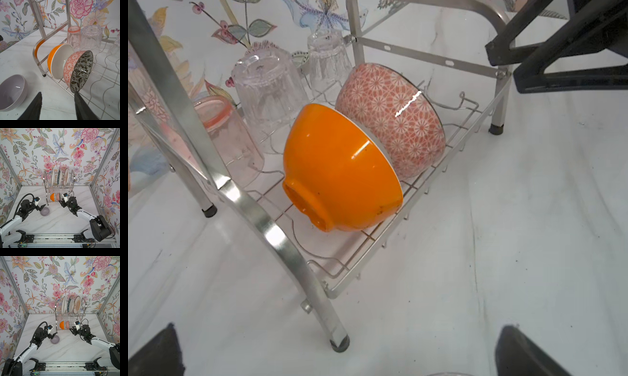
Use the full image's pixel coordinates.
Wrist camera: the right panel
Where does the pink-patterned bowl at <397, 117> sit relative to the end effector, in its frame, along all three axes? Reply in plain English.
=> 50 mm right, 1 mm up and 187 mm forward in the hand's frame.
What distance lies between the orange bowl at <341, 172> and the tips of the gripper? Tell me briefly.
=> About 148 mm from the orange bowl at <341, 172>.
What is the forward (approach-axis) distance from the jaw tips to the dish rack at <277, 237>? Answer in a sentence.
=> It's 93 mm.
